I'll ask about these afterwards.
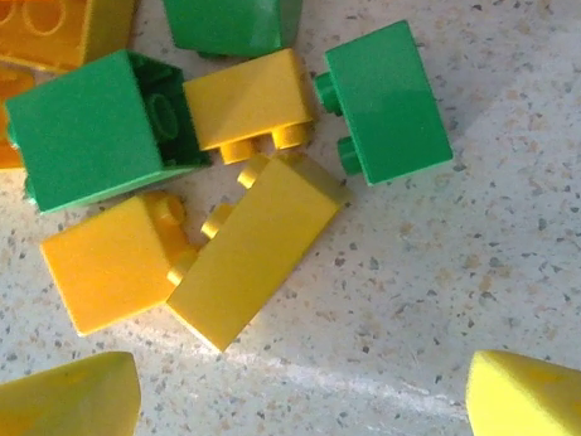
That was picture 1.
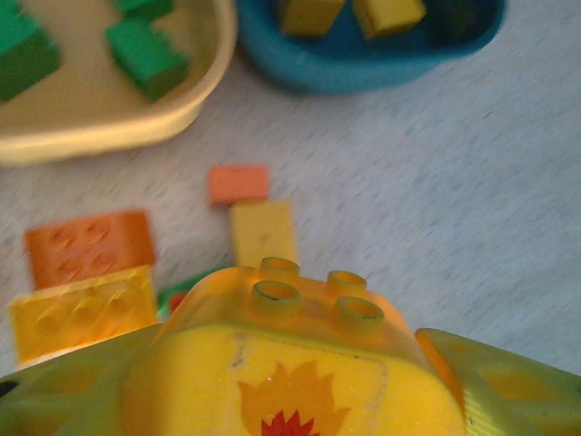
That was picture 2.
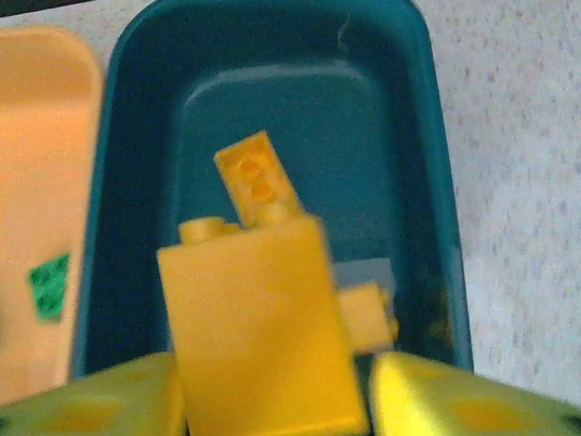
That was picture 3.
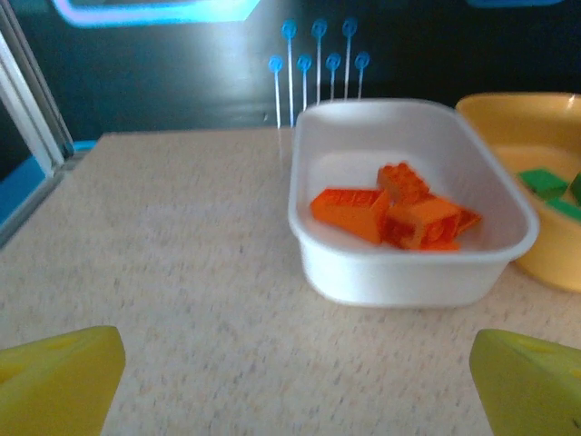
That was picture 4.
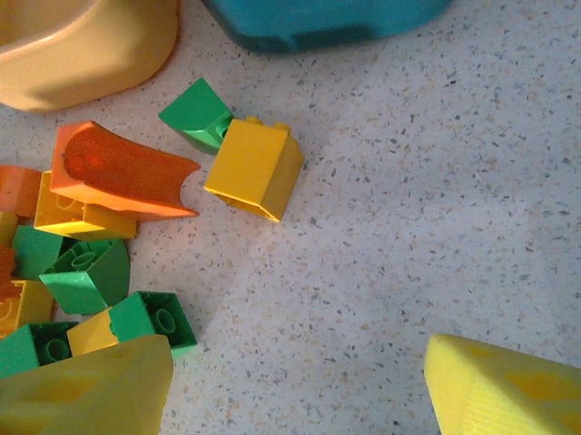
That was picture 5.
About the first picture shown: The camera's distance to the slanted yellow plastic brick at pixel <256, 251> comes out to 118 mm.
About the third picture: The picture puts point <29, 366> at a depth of 240 mm.
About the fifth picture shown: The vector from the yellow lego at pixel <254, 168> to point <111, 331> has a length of 114 mm.
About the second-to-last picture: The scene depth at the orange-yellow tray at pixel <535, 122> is 401 mm.
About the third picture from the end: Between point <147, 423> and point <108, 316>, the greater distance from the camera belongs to point <108, 316>.
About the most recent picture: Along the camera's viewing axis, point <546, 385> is 69 mm out.
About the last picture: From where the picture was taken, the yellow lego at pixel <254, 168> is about 166 mm away.
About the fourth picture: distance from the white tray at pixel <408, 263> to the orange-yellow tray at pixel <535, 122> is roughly 320 mm
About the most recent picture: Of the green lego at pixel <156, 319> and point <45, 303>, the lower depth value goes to the green lego at pixel <156, 319>.
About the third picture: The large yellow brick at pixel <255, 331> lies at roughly 82 mm from the camera.
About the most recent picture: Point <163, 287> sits 200 mm from the camera.
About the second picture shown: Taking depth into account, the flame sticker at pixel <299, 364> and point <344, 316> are 12 mm apart.
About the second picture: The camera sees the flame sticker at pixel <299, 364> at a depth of 59 mm.
